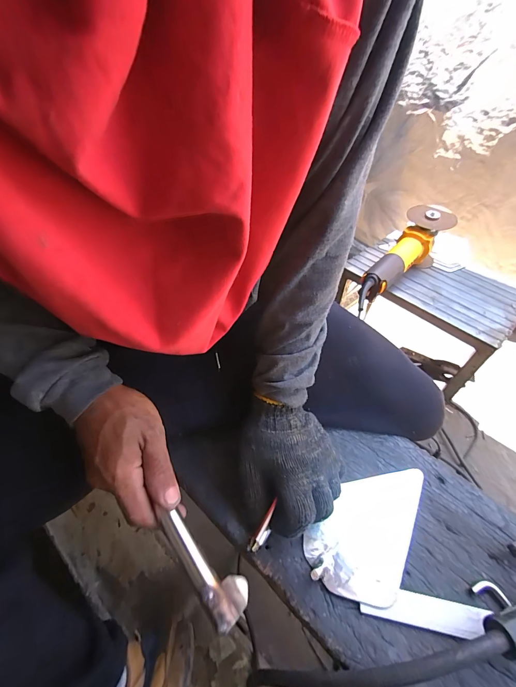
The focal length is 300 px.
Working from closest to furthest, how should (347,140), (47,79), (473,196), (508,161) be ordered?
(47,79) → (347,140) → (508,161) → (473,196)

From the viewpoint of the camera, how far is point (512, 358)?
47.10 inches

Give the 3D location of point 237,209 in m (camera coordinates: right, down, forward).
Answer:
(-0.012, -0.075, 0.169)

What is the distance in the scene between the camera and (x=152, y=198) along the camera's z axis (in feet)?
0.545

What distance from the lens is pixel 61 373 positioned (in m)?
0.260

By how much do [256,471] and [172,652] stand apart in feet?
1.086

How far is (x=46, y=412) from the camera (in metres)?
0.488

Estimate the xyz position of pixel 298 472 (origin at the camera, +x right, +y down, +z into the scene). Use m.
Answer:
(0.042, 0.136, 0.317)

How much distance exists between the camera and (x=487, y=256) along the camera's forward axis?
1.012 meters

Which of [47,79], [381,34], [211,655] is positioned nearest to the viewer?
[47,79]

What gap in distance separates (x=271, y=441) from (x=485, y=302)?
56.6 centimetres

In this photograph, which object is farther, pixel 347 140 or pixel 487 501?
pixel 487 501

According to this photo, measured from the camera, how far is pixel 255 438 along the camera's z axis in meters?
0.343

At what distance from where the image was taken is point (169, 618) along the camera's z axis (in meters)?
0.514

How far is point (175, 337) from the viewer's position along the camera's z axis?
233 millimetres

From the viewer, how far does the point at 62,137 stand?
0.125 metres

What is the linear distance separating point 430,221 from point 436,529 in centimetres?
60.9

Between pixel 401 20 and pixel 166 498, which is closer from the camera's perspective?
pixel 401 20

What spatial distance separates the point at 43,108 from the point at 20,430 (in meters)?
0.482

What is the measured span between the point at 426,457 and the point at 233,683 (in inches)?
18.19

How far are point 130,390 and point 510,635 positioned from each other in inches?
15.44

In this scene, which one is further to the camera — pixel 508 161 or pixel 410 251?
pixel 508 161

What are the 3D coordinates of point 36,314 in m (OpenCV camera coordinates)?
(-0.201, -0.027, 0.274)
